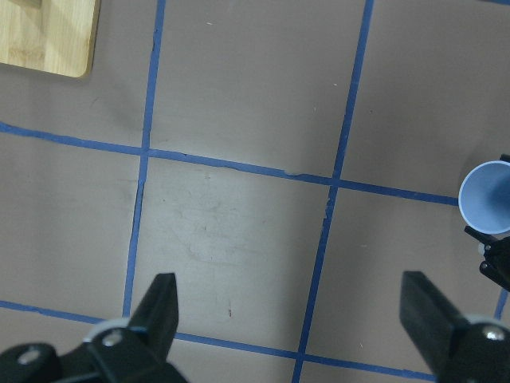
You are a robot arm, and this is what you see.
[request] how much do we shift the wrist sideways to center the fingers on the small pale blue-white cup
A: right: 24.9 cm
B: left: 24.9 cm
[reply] A
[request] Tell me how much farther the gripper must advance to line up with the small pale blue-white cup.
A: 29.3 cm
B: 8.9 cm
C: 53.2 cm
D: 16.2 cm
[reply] A
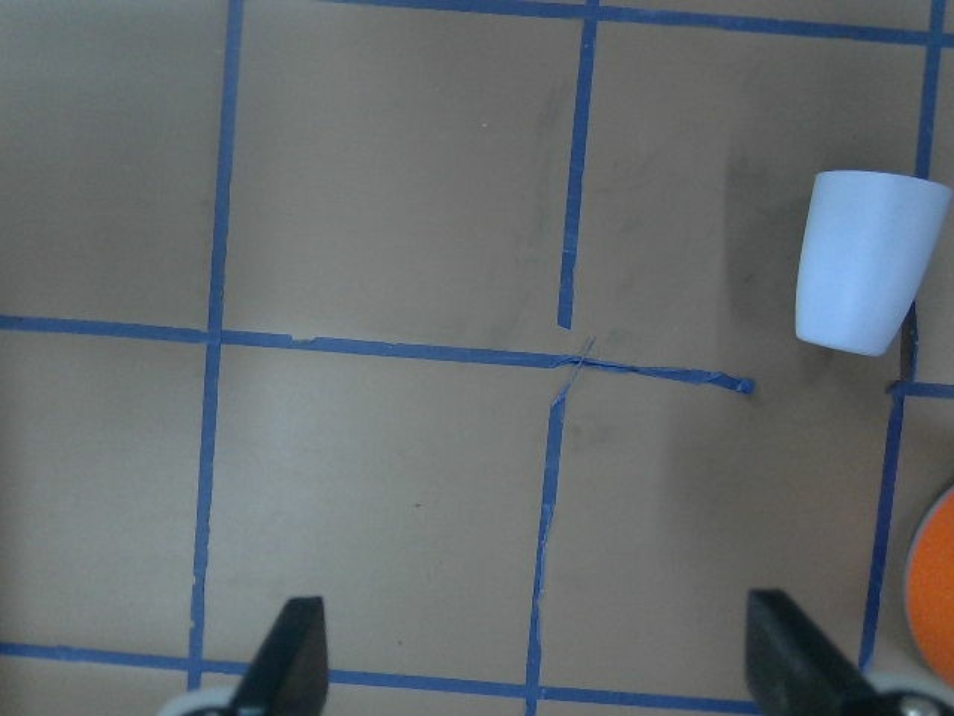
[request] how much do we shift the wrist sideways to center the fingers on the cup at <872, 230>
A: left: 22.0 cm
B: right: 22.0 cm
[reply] B
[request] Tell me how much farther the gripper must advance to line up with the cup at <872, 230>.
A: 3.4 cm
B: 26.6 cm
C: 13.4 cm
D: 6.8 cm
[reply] B
